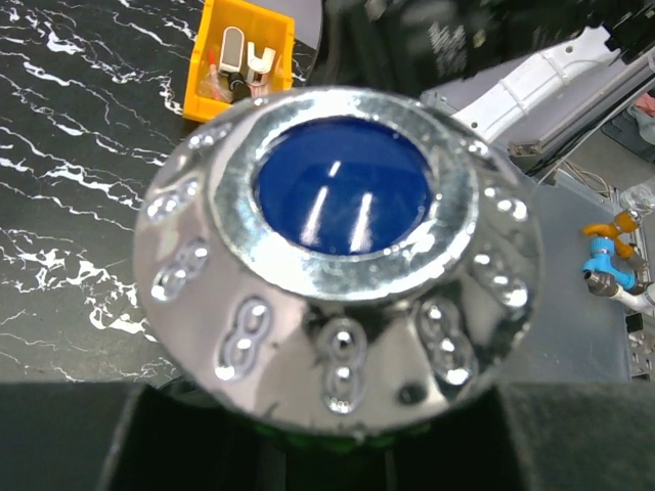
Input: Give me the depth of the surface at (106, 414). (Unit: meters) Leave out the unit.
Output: 0.046
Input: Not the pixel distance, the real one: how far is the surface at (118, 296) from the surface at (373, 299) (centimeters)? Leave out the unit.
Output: 44.3
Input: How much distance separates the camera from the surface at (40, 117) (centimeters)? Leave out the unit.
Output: 49.8
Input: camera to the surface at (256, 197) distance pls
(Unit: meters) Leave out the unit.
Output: 0.067
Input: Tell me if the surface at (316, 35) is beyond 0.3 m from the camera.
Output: yes
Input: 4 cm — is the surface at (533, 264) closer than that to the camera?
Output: no
